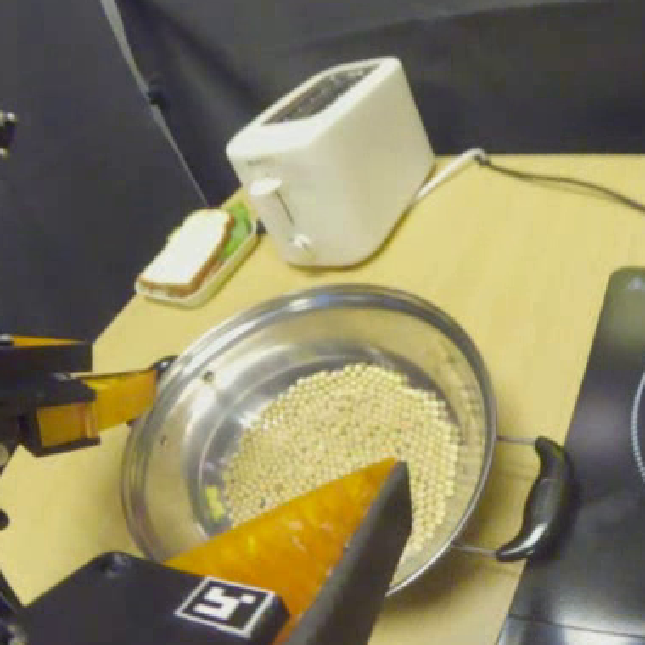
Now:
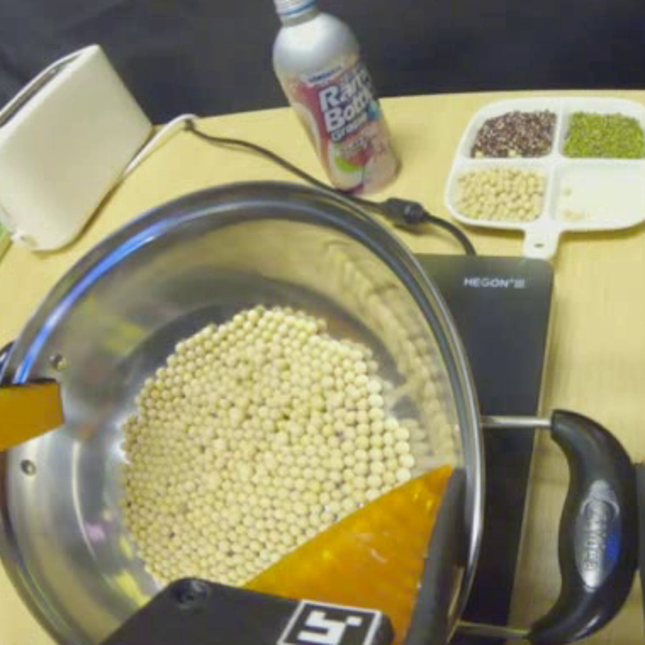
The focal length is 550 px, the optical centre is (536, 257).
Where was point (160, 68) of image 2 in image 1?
[435, 98]
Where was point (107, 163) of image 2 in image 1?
[405, 183]
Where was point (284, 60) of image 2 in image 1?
out of view
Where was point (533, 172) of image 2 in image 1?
out of view
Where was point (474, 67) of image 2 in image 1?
out of view
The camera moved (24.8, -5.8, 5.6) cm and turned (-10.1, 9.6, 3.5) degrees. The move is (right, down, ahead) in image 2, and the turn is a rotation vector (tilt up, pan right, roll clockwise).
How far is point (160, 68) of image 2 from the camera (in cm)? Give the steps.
Match in image 1: (435, 98)
Lens distortion: too large to triangulate
Depth ≈ 60.0 cm
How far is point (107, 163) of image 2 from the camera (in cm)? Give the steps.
Match in image 1: (405, 183)
Lens distortion: too large to triangulate
Depth ≈ 48.0 cm
